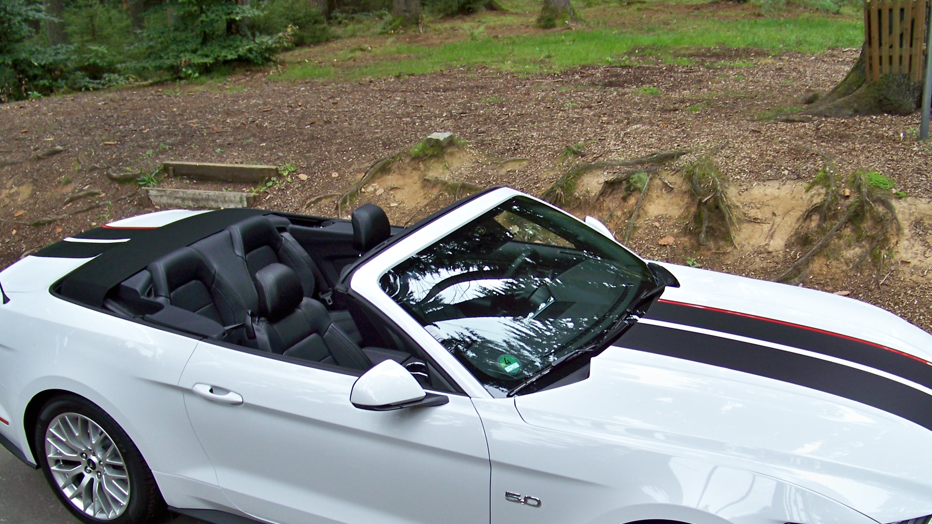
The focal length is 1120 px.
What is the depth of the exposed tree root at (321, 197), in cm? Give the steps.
Opposite edges: (300, 209), (341, 194)
True size ≈ 33.5 cm
Size in the image = √((341 − 300)² + (209 − 194)²) = 44 px
Depth = focal length × true size ÷ size in the image = 1120 × 33.5 ÷ 44 = 852.7 cm
